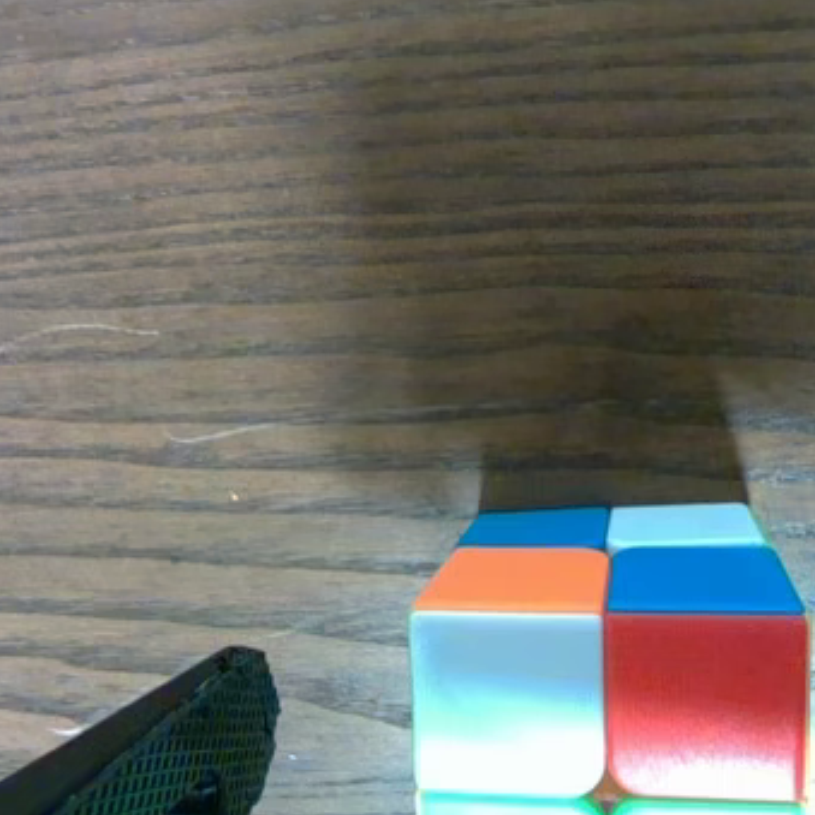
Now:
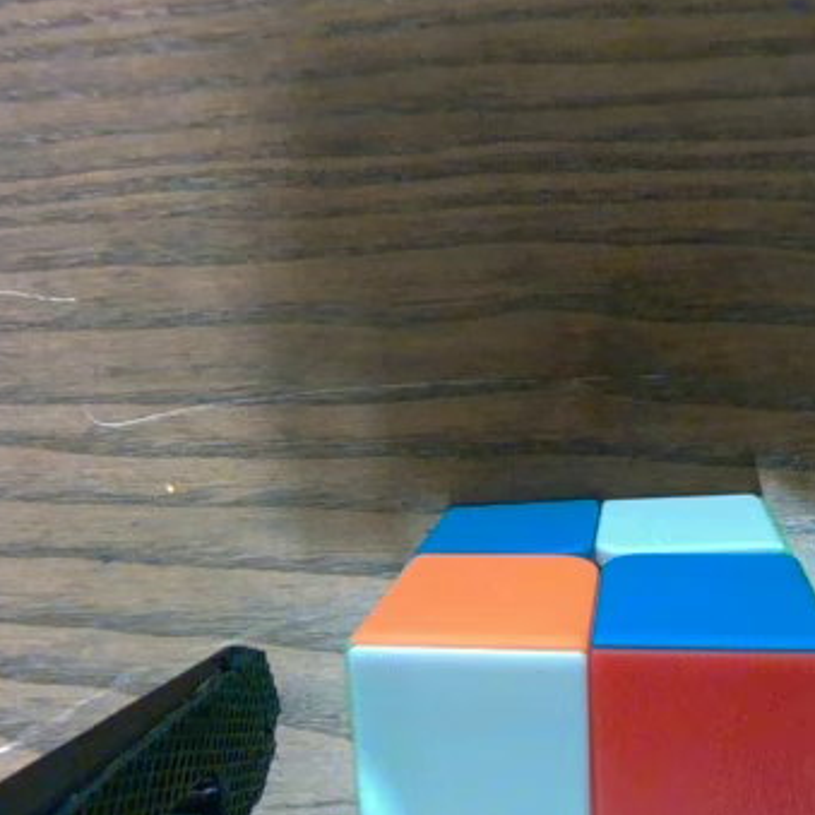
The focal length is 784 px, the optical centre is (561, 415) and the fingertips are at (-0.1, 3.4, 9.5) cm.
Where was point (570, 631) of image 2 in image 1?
[589, 599]
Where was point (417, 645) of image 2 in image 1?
[465, 610]
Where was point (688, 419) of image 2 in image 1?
[685, 437]
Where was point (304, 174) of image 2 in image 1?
[359, 227]
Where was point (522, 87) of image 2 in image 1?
[546, 157]
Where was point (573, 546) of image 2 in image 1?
[587, 541]
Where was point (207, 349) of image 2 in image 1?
[271, 376]
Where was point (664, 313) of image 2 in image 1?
[665, 347]
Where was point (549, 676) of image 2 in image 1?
[571, 635]
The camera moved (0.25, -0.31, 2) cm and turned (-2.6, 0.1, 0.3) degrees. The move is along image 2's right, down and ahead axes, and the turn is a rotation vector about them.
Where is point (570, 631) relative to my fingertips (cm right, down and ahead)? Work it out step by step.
Same point in image 1: (589, 599)
Lens distortion: small
With the camera's turn undone = (589, 599) rotated by (2.6, -0.1, -0.3) degrees = (588, 562)
Disparity in y = 562 − 631 = -69 px
Pixels from centre = 562 − 415 = 147 px
Depth = (focal length × move down − pixels from centre × move ahead) ÷ disparity = (784 × (-0.31) − 147 × 2) ÷ (-69) = (-243.04 − 294) ÷ (-69) = -537.04 ÷ (-69) = 7.8 cm
Right of the camera = (x − centre x) × depth ÷ focal length = (570 − 561) × 7.8 ÷ 784 = 0.1 cm
Down from the camera = (y − centre y) × depth ÷ focal length = (631 − 415) × 7.8 ÷ 784 = 2.1 cm
Offset = (right, down, depth) − fingertips = (0.1, 2.1, 7.8) − (-0.1, 3.4, 9.5) = (0.2, -1.3, -1.7) cm
Between the fingers? no
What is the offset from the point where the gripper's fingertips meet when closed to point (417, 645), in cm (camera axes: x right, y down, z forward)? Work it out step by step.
Same point in image 1: (465, 610)
Lens distortion: small
With the camera's turn undone = (465, 610) rotated by (2.6, -0.1, -0.3) degrees = (466, 573)
Disparity in y = 573 − 645 = -72 px
Pixels from centre = 573 − 415 = 158 px
Depth = (focal length × move down − pixels from centre × move ahead) ÷ disparity = (784 × (-0.31) − 158 × 2) ÷ (-72) = (-243.04 − 316) ÷ (-72) = -559.04 ÷ (-72) = 7.8 cm
Right of the camera = (x − centre x) × depth ÷ focal length = (417 − 561) × 7.8 ÷ 784 = -1.4 cm
Down from the camera = (y − centre y) × depth ÷ focal length = (645 − 415) × 7.8 ÷ 784 = 2.3 cm
Offset = (right, down, depth) − fingertips = (-1.4, 2.3, 7.8) − (-0.1, 3.4, 9.5) = (-1.3, -1.1, -1.7) cm
Between the fingers? maybe
